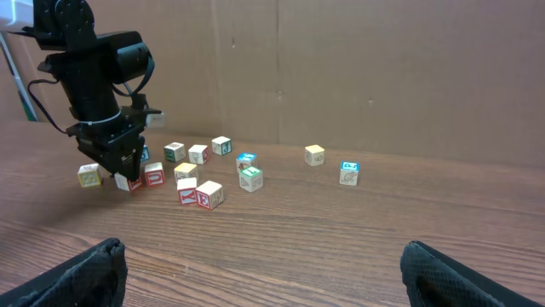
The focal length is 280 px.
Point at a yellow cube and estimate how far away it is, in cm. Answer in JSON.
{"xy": [89, 177], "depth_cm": 49.1}
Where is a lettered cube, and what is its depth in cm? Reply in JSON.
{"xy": [210, 190], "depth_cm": 42.1}
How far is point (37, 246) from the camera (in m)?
0.362
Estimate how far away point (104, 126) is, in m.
0.396
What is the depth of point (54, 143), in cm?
68.4
